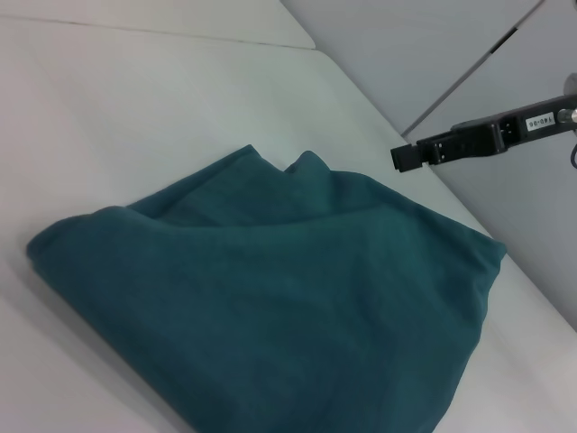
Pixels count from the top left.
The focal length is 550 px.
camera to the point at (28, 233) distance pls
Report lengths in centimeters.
~28.2 cm

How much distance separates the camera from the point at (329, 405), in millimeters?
~319 mm

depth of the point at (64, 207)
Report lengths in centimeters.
~30.8 cm

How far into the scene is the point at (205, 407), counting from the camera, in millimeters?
~274 mm

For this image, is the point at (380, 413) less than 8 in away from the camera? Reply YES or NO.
NO

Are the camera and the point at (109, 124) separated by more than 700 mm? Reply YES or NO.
NO

